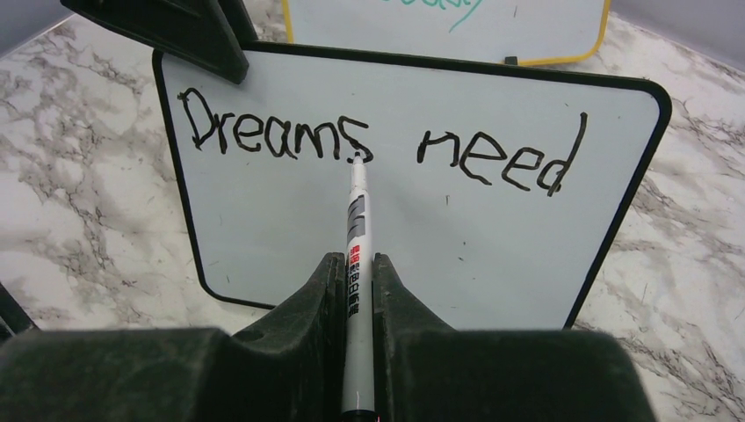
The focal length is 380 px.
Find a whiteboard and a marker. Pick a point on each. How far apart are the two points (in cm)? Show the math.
Whiteboard: pixel (495, 245), depth: about 26.0 cm
Marker: pixel (358, 387), depth: about 9.5 cm
Difference in the image plane: about 8.9 cm
Depth difference = 26.0 - 9.5 = 16.5 cm
Total distance = sqrt(difference in the image plane^2 + depth difference^2) = sqrt(8.9^2 + 16.5^2) = 18.7 cm
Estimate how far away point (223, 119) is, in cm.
24.1
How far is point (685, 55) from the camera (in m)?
0.47
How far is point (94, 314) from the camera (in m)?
0.34
